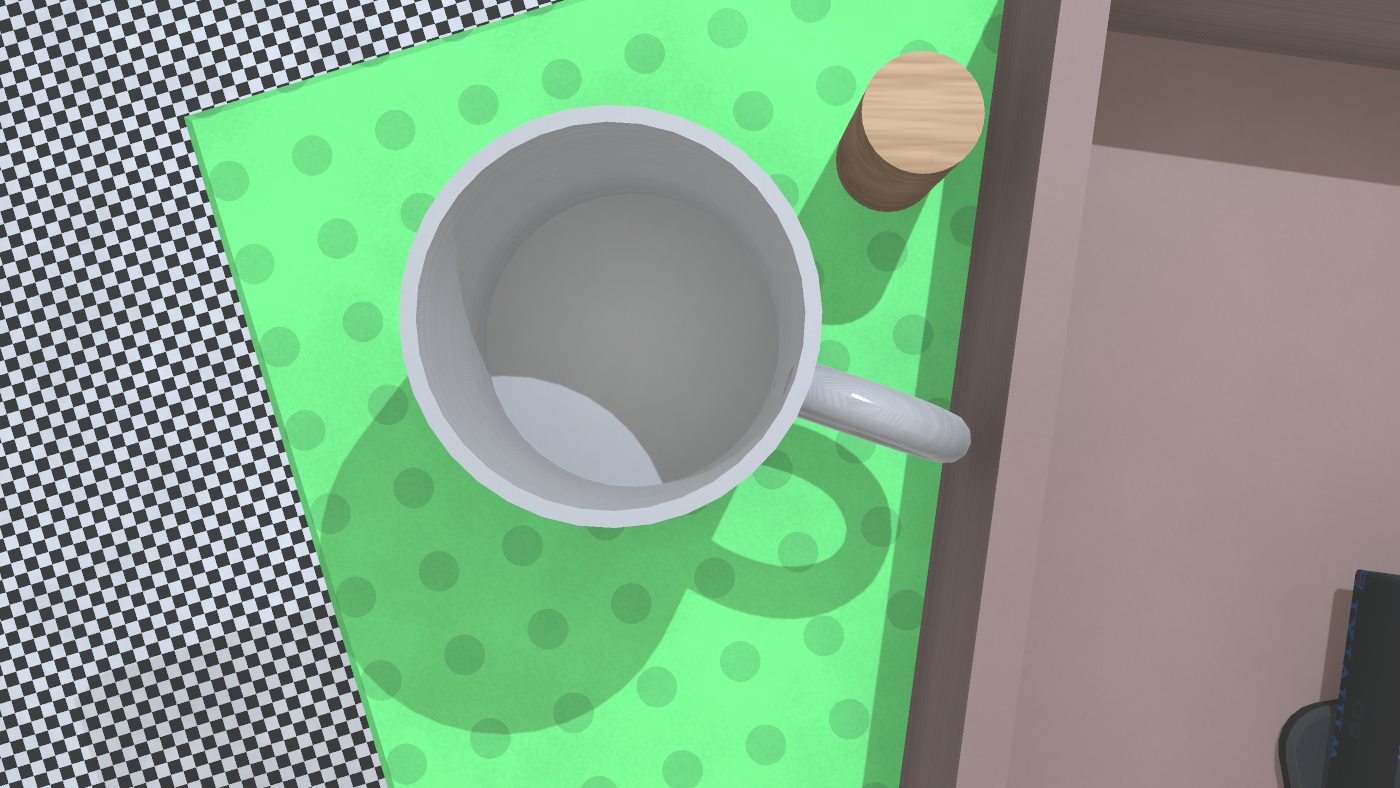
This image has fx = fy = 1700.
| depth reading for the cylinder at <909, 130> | 33.9 cm |
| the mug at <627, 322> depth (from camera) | 39.9 cm |
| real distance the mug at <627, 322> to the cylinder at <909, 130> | 9.1 cm |
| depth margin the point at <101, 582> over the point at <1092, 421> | 76.0 cm |
